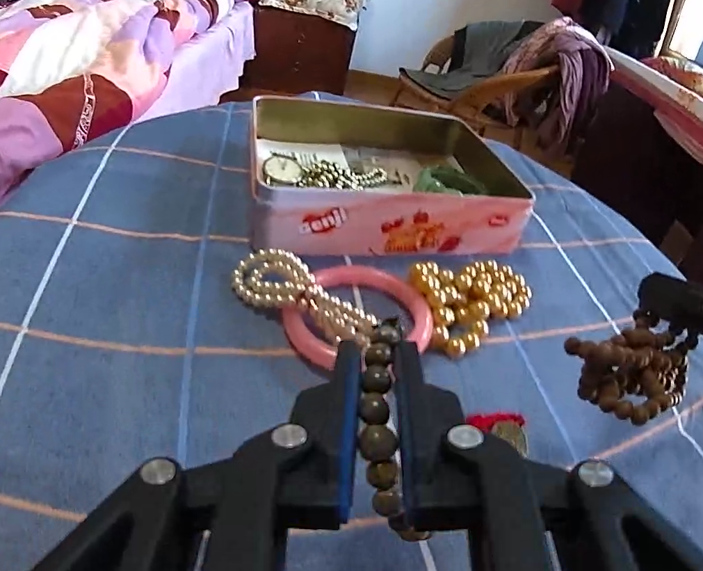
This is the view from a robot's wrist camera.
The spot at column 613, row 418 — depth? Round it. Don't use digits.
eight inches

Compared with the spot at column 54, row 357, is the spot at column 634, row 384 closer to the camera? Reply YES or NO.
YES

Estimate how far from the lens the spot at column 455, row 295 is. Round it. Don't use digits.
nine inches

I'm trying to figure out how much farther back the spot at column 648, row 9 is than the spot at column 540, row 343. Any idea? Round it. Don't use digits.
forty-six inches

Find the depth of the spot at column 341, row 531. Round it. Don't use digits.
six inches

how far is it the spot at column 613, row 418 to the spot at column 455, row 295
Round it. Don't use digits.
five inches

